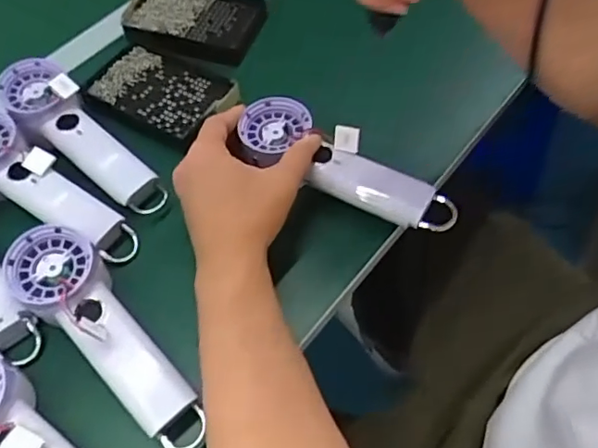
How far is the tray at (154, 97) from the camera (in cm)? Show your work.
Edge pixels: (86, 87), (239, 97)
True size ≈ 15.4 cm
Apparent size = √((239 − 86)² + (97 − 87)²) = 153 px
Focal length ≈ 560 px
Depth = focal length × true size / apparent size = 560 × 15.4 / 153 = 56.4 cm
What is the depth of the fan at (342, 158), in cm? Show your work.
Edge pixels: (239, 118), (457, 209)
True size ≈ 19.6 cm
Apparent size = √((457 − 239)² + (209 − 118)²) = 236 px
Depth = focal length × true size / apparent size = 560 × 19.6 / 236 = 46.5 cm
